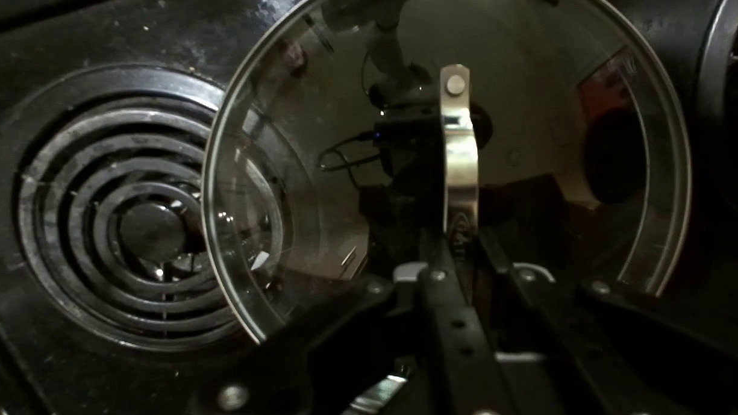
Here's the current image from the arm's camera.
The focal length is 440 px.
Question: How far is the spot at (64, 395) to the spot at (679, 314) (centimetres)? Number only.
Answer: 34.0

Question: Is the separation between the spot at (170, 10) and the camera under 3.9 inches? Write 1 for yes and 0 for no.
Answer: 0

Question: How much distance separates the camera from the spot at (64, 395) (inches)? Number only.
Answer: 11.3

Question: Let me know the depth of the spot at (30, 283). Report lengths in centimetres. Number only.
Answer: 26.0

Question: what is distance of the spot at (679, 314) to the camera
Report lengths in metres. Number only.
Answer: 0.108

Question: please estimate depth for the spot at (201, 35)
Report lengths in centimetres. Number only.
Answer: 22.7

